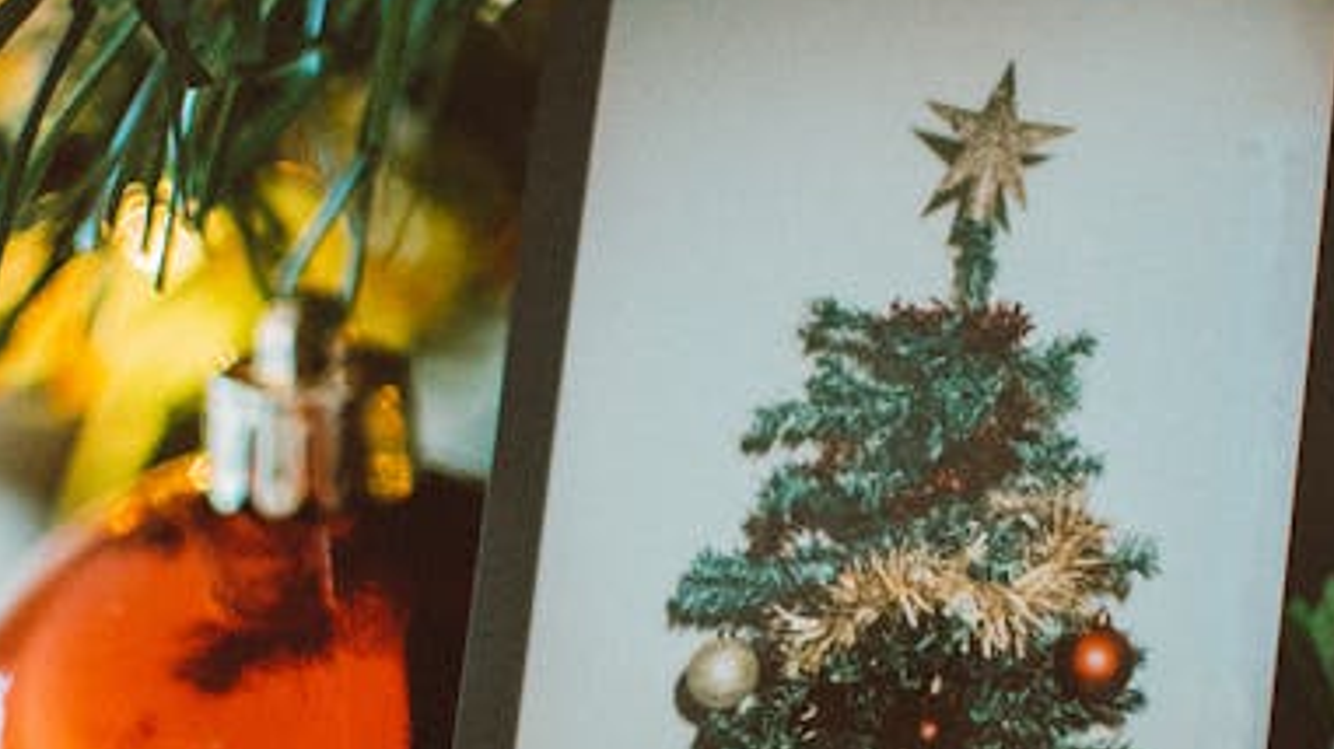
**What's the camera's distance to the silver ornament cap at column 306, row 418?**
22.6 centimeters.

**How wide do my fingers need to spread to hold the silver ornament cap at column 306, row 418?**
1.4 centimeters.

